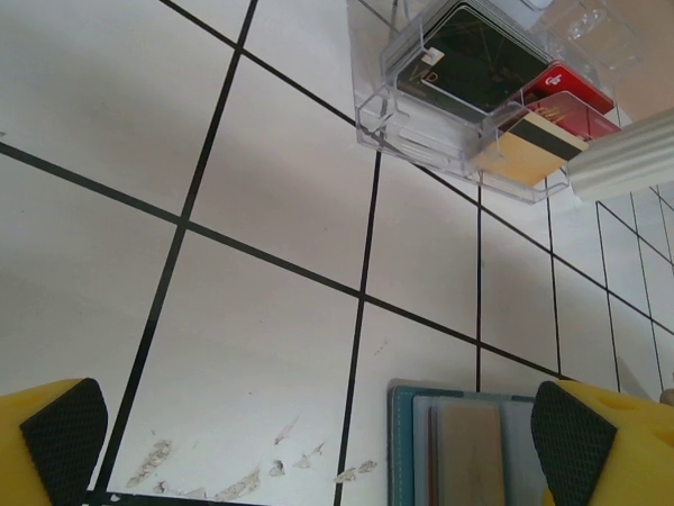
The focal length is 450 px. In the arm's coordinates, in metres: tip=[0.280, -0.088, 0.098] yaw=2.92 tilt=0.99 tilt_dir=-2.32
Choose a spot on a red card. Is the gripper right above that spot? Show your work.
Red card: at (563, 109)
Where the gripper would land: (166, 399)
Offset right in the image ≈ 0.216 m
Offset up in the image ≈ 0.179 m
Image right, in the arm's axes = (cos(yaw), sin(yaw)) = (cos(2.92), sin(2.92)) = (-0.976, 0.220)
Image up, in the arm's axes = (-sin(yaw), cos(yaw)) = (-0.220, -0.976)
Move = offset right × image right + offset up × image up = 0.216 × (-0.976, 0.220) + 0.179 × (-0.220, -0.976) = (-0.250, -0.127) m
New position = tip + move = (0.280, -0.088) + (-0.250, -0.127) = (0.030, -0.215) m
Distance to move = √((-0.250)² + (-0.127)²) = 0.280 m
Lined up (within 0.02 m)? 0.280 ≥ 0.02, so no
